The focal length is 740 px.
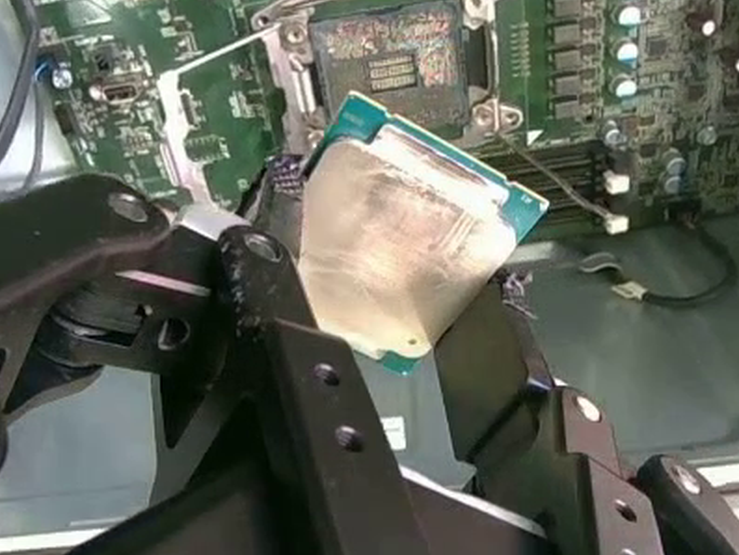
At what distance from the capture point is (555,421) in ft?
0.378

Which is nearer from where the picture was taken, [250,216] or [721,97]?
[250,216]

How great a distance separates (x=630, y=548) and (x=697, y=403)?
19.2 cm

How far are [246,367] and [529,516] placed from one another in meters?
0.044

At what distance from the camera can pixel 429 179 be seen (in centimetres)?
13.8

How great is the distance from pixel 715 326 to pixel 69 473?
250mm

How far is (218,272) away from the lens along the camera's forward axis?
0.355ft

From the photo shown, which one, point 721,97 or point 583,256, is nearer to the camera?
point 721,97

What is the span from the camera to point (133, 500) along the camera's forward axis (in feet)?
0.803

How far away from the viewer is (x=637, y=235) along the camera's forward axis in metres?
0.343

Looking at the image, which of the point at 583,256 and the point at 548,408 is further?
the point at 583,256

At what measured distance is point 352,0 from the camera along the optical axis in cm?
28.5

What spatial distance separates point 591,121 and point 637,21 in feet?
0.147

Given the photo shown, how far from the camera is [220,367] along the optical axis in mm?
102

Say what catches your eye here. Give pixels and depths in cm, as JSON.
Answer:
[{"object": "cpu cover", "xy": [177, 133], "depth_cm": 26.4}]

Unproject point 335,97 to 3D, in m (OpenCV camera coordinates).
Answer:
(-0.014, -0.073, 0.304)

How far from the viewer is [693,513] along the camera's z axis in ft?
0.347

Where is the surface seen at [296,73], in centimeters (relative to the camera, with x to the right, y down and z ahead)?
(-2.9, -8.1, 29.6)
